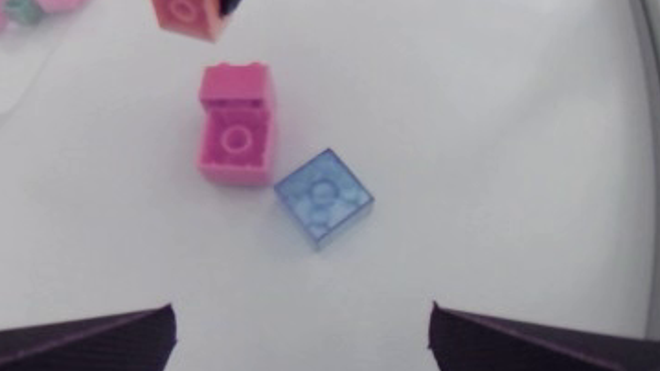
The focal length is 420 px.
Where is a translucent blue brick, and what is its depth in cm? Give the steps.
Location: (324, 195)
Edges: (303, 166), (346, 225)
Size in the image = √((346 − 303)² + (225 − 166)²) = 73 px
Real size ≈ 3.2 cm
Distance = focal length × real size ÷ size in the image = 420 × 3.2 ÷ 73 = 18.4 cm
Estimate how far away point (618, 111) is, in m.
0.20
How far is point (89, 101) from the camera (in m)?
0.23
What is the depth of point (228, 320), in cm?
18.0
